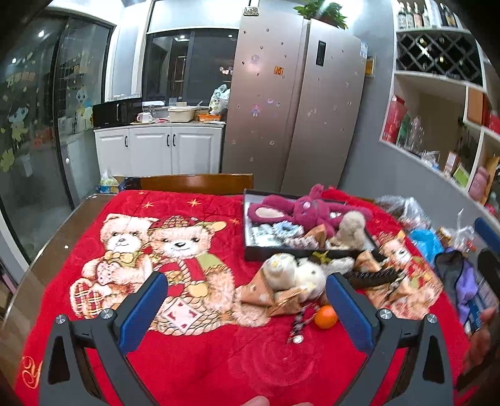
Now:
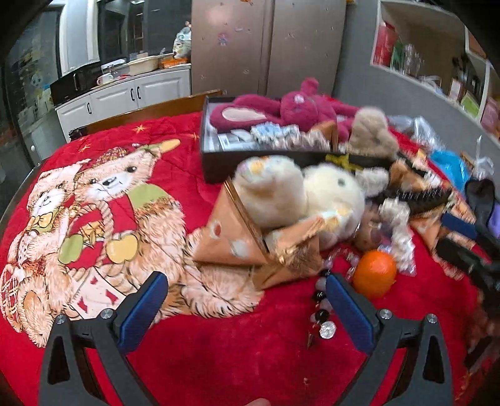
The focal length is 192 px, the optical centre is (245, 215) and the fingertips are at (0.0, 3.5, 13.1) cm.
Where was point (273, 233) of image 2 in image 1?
[278, 292]
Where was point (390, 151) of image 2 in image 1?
[358, 246]
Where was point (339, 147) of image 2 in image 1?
[326, 242]
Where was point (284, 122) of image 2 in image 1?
[295, 221]
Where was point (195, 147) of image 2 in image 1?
[236, 232]
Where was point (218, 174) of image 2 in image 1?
[252, 257]
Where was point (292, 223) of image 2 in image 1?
[287, 289]
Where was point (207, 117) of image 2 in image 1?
[246, 213]
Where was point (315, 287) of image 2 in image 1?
[294, 319]
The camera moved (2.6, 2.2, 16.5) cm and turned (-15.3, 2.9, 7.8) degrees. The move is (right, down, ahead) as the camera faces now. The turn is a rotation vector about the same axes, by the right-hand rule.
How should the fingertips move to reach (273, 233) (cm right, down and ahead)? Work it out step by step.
Match in image 1: (278, 292)
Lens distortion: small
Without the rotation = (278, 292) rotated by (15.3, -2.9, -7.8) degrees = (272, 233)
Parallax in x = 272 - 273 = -1 px, too small to triangulate
Depth ≈ 13.6 cm
Right of the camera = (x - centre x) × depth / focal length = (273 - 245) × 13.6 / 192 = 2.0 cm
Down from the camera = (y - centre y) × depth / focal length = (233 - 215) × 13.6 / 192 = 1.3 cm
Offset = (right, down, depth) - fingertips = (2.0, 1.3, 13.6) - (0.0, 3.5, 13.1) = (2.0, -2.2, 0.5) cm
If I closed now, would that point be between the fingertips? no
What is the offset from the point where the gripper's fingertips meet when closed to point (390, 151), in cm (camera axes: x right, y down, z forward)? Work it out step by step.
Match in image 1: (358, 246)
Lens distortion: too large to triangulate
Depth ≈ 19.0 cm
Right of the camera ≈ 19.2 cm
Down from the camera ≈ -8.4 cm
Offset = (right, down, depth) - fingertips = (19.2, -8.4, 19.0) - (0.0, 3.5, 13.1) = (19.2, -11.9, 5.9) cm
If I closed now, would that point be between the fingertips? no
